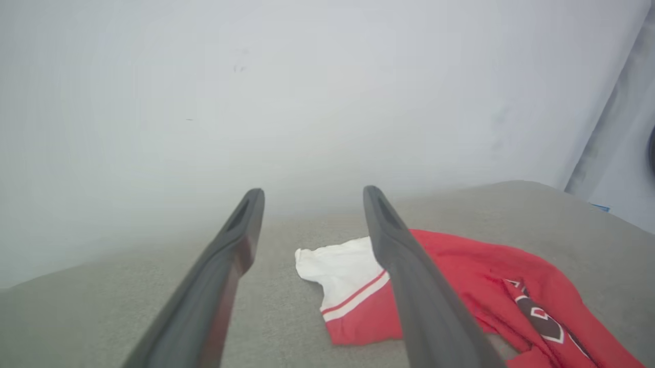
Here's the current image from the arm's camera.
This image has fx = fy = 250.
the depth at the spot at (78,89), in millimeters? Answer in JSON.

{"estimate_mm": 405}

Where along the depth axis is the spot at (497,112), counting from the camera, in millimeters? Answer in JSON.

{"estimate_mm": 705}

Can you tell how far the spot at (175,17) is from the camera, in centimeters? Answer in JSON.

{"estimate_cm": 40.6}

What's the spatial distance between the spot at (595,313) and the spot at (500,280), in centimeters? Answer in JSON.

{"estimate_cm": 12.2}

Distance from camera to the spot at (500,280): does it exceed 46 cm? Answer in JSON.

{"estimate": false}

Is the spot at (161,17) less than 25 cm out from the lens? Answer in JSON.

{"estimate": false}

